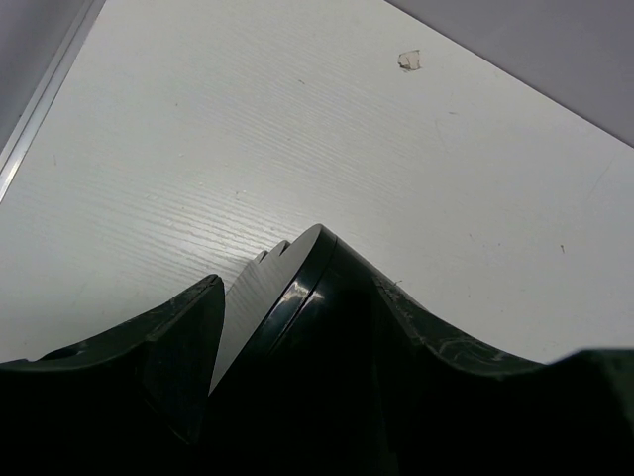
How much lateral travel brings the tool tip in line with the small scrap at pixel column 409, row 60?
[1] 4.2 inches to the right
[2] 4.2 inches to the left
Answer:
[1] 4.2 inches to the right
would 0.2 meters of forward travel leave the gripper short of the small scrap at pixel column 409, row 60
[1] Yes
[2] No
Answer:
[1] Yes
